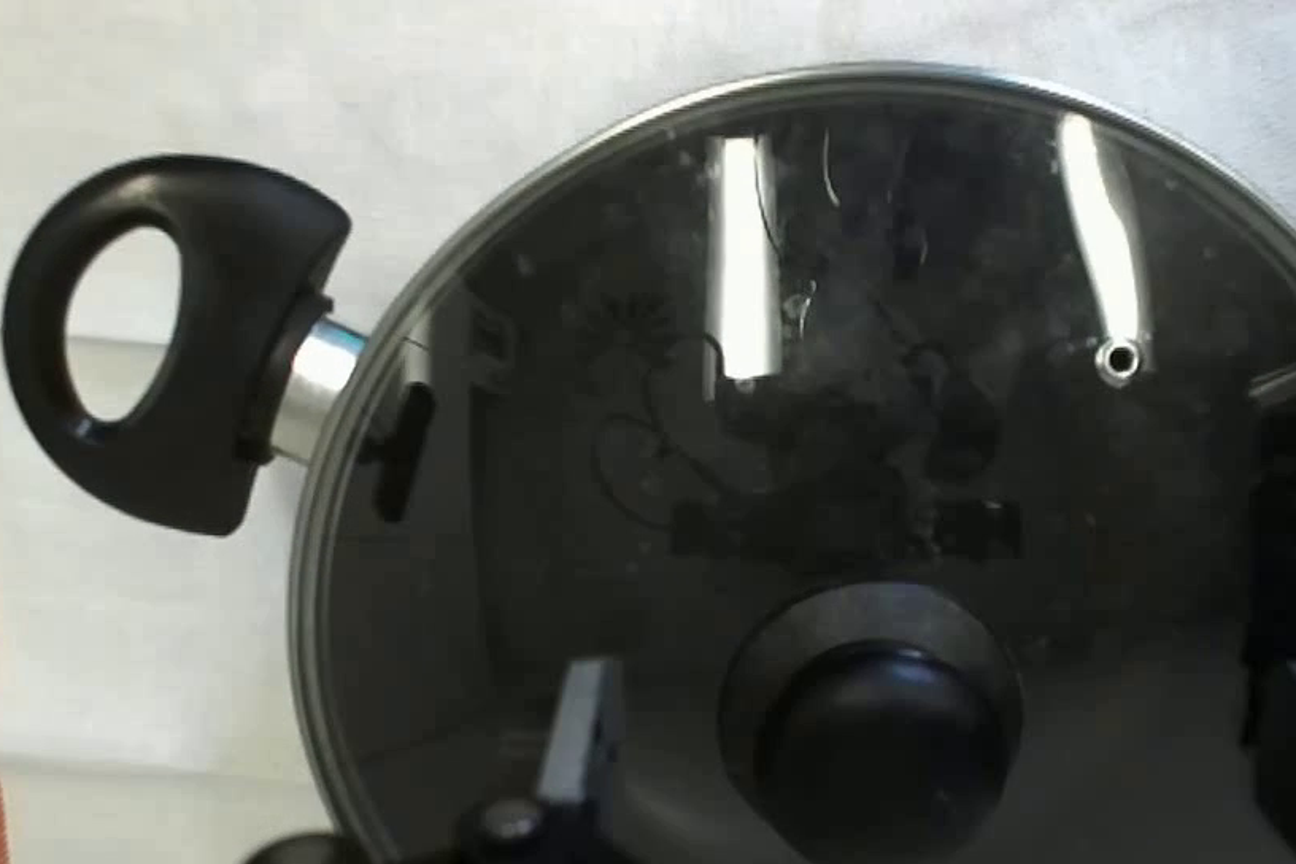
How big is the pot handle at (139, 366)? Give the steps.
Real span ≈ 7.9 cm
Opposite edges: (89, 491), (223, 159)
Span in the image = sqrt((223 - 89)^2 + (491 - 159)^2) = 358 px
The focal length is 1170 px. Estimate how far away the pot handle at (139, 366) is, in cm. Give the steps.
Distance from the camera = focal length * real span / span in the image = 1170 * 7.9 / 358 = 25.8 cm
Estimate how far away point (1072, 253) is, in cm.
23.7
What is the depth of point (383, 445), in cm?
25.9
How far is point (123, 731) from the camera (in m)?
0.400
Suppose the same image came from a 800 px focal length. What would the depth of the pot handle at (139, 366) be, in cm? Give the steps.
Distance from the camera = focal length * real span / span in the image = 800 * 7.9 / 358 = 17.7 cm
